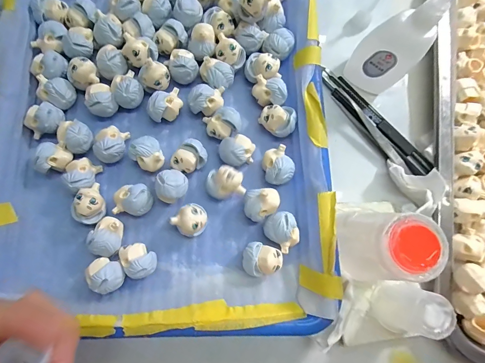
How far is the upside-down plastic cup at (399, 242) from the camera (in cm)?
19.6
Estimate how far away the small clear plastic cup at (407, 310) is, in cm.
20.6
